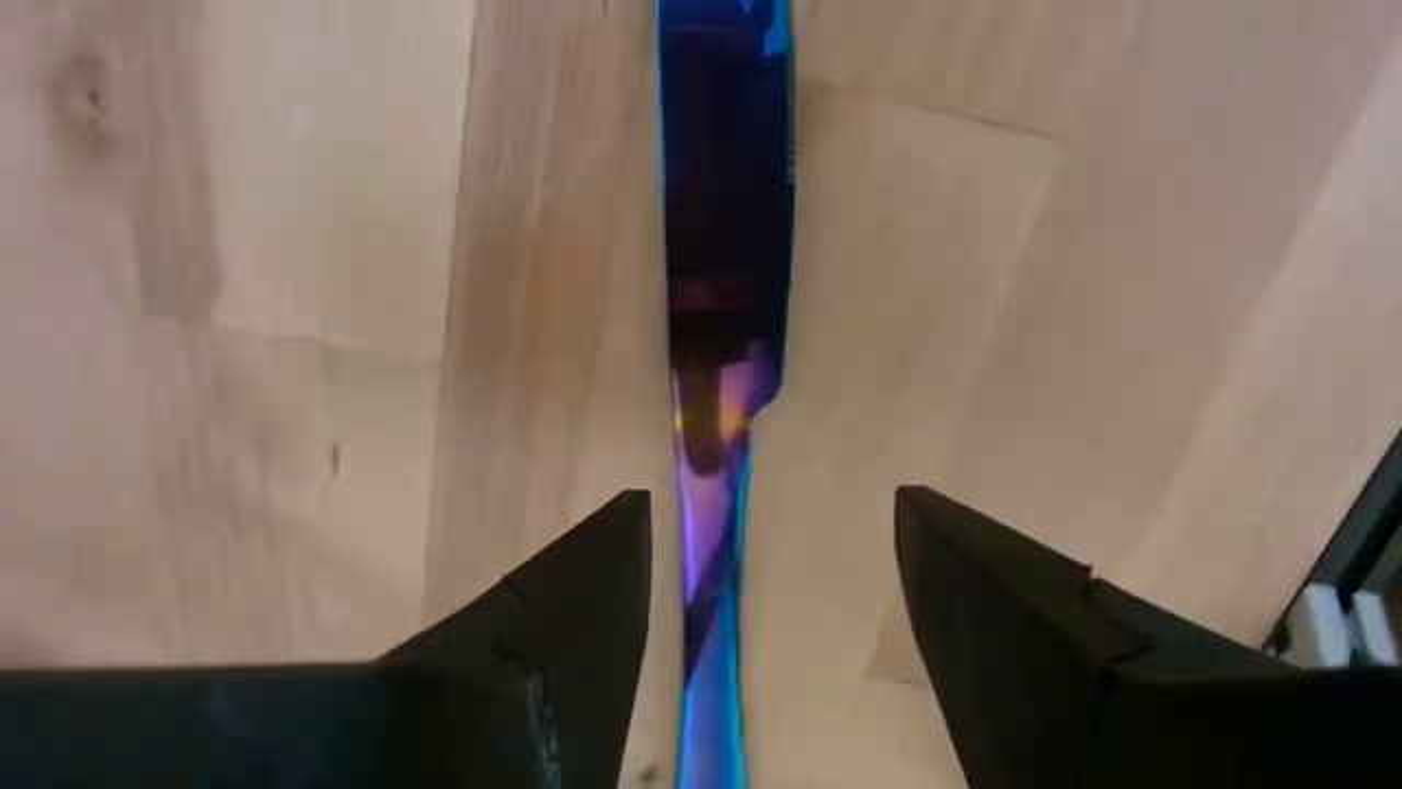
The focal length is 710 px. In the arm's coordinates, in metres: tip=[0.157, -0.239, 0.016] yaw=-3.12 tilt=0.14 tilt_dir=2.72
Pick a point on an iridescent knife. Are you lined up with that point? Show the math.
Iridescent knife: at (724, 329)
Where the gripper would land: (752, 471)
Error right in the image ≈ -0.005 m
Error up in the image ≈ 0.026 m
Image right, in the arm's axes = (cos(yaw), sin(yaw)) = (cos(-3.12), sin(-3.12)) = (-1.000, -0.022)
Image up, in the arm's axes = (-sin(yaw), cos(yaw)) = (0.022, -1.000)
Move = error right × image right + error up × image up = -0.005 × (-1.000, -0.022) + 0.026 × (0.022, -1.000) = (0.006, -0.026) m
Target = tip + move = (0.157, -0.239) + (0.006, -0.026) = (0.163, -0.265) m
Distance to move = √(0.006² + (-0.026)²) = 0.027 m
Lined up (within 0.02 m)? 0.027 ≥ 0.02, so no
